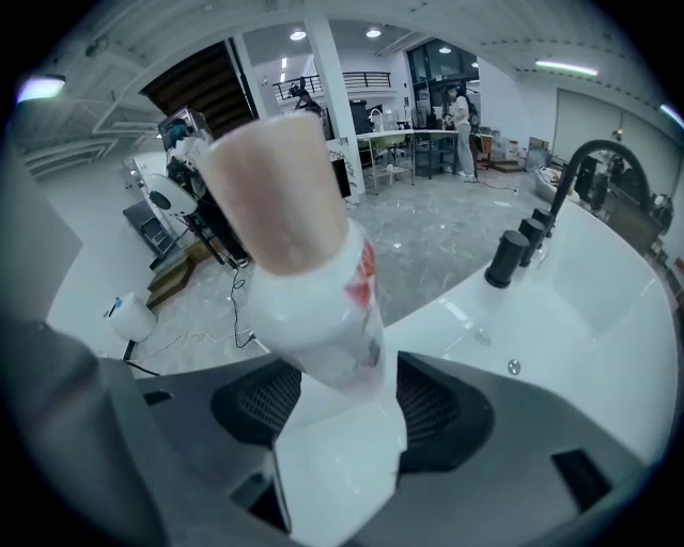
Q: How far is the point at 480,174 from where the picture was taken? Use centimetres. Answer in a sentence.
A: The point at 480,174 appears at a camera distance of 222.4 cm.
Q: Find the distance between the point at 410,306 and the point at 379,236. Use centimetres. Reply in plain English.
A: Straight-line distance, the point at 410,306 to the point at 379,236: 72.7 cm.
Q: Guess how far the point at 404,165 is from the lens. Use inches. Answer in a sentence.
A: From the lens, the point at 404,165 is about 88.0 in away.
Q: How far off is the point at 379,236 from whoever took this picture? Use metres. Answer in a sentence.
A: The distance between the lens and the point at 379,236 is 1.372 m.
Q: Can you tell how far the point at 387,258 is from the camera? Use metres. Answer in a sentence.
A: Along the camera's viewing axis, the point at 387,258 is 1.167 m out.
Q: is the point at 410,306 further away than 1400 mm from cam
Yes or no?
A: no
